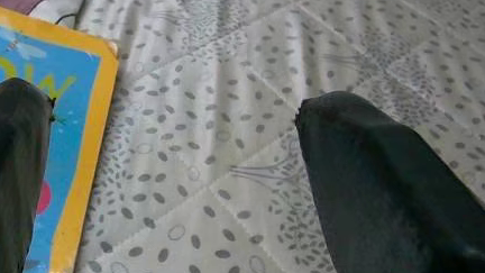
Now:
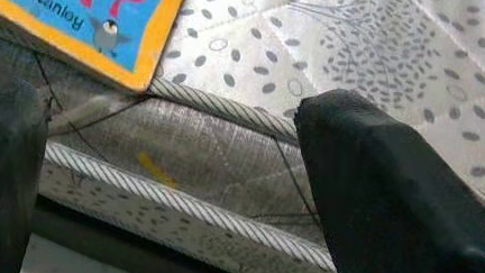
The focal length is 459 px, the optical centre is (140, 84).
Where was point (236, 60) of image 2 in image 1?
[196, 246]
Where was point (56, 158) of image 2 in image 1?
out of view
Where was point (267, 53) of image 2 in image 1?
[223, 232]
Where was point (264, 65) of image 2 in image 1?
[223, 247]
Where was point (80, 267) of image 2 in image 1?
out of view
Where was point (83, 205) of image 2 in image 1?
out of view
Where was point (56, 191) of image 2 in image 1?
out of view
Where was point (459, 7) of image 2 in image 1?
hidden
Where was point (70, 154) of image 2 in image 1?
out of view
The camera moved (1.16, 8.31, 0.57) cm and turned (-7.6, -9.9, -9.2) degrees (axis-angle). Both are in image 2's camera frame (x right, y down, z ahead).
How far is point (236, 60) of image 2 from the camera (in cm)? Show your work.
Match in image 1: (196, 246)
Lens distortion: small
With the camera's turn undone = (196, 246) rotated by (7.6, 9.9, 9.2) degrees = (253, 197)
Disparity in y = 197 - 60 = 137 px
Pixels from centre = 197 - 84 = 113 px
Depth = (focal length · move down - pixels from centre · move ahead) / disparity = (459 · 8.31 - 113 · 0.57) / 137 = (3814.29 - 64.41) / 137 = 3749.88 / 137 = 27.4 cm
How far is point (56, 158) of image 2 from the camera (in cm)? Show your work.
Match in image 1: out of view, so can't triangulate
Estimated depth ≈ 30.5 cm
